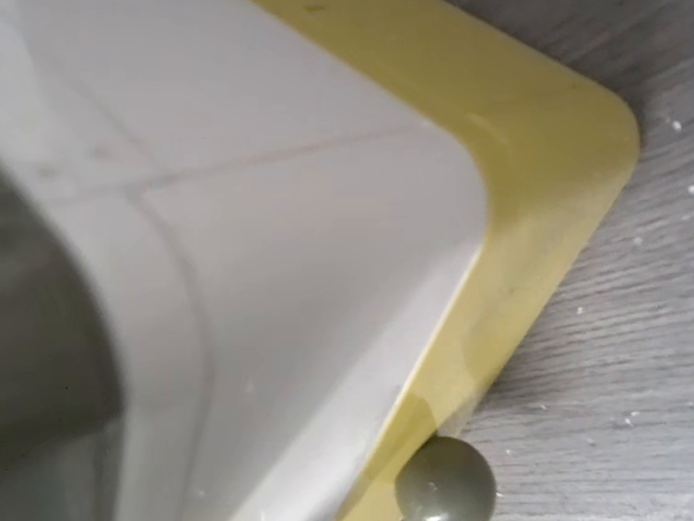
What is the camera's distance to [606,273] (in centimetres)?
17.5

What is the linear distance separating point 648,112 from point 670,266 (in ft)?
0.11

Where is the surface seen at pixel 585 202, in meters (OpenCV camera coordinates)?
(0.051, -0.011, 0.146)

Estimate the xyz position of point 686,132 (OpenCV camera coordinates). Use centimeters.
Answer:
(7.6, -2.6, 15.7)

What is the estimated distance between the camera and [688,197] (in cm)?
15.9

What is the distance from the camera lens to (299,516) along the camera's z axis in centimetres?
13.1

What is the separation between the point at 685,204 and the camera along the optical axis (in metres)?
0.16

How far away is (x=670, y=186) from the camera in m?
0.16

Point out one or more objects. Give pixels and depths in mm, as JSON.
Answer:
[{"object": "olive knob", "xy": [445, 491], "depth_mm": 171}]

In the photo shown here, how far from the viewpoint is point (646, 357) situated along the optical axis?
0.17m

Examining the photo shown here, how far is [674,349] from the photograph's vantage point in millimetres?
169

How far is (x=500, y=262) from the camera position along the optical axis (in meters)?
0.12
